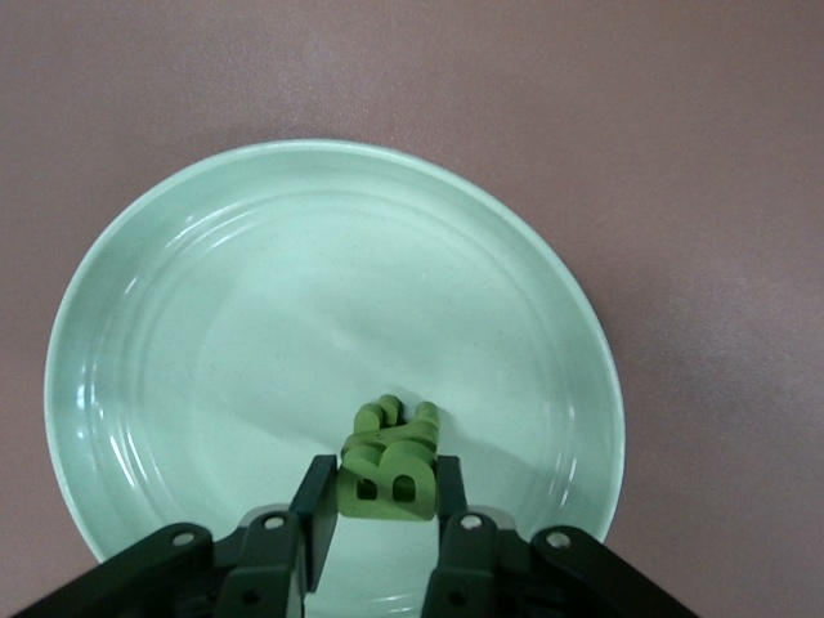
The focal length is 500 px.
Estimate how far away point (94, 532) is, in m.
0.185
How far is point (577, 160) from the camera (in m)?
0.170
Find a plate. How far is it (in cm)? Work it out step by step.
Pixel: (290, 282)
Edge pixels: (48, 355), (603, 333)
Size in pixels = √((603 - 48)² + (355 - 333)²) = 555 px
Actual size ≈ 18.4 cm
Depth = focal length × actual size / size in pixels = 500 × 18.4 / 555 = 16.6 cm
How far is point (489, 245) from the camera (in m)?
0.164
